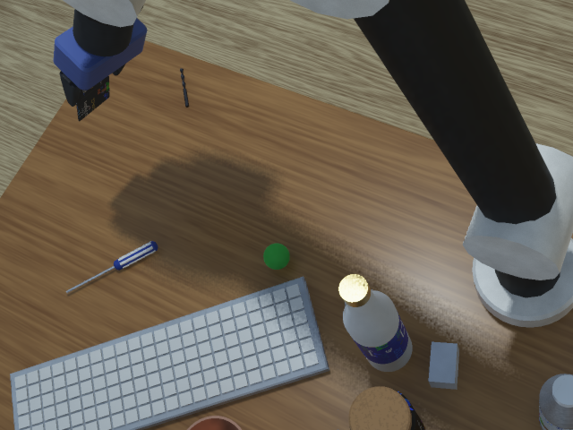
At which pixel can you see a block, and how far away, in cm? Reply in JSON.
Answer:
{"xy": [444, 365], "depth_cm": 100.1}

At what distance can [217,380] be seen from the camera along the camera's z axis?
1.085 meters

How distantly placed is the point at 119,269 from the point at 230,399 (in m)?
0.261

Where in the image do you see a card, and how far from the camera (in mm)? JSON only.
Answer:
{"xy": [92, 98], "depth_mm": 1073}

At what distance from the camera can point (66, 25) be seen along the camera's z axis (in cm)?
227.7

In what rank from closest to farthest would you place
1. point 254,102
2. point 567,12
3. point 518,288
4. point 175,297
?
point 518,288, point 175,297, point 254,102, point 567,12

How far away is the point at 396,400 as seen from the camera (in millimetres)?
897

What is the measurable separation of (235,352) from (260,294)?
8.4 centimetres

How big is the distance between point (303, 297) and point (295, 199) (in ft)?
0.499

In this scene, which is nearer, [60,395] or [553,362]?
[553,362]

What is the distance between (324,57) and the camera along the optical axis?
2.012 meters

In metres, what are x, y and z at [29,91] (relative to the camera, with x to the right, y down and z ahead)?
(-0.673, -0.323, 2.215)

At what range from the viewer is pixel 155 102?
4.319 feet

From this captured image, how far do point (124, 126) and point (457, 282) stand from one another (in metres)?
0.573

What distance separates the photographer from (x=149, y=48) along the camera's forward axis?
1.364 metres

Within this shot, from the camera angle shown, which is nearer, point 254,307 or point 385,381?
point 385,381

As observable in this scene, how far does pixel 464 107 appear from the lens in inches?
26.40

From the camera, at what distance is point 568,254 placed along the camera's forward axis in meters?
1.013

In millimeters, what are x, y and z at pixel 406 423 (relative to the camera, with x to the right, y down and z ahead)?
(125, 218, 885)
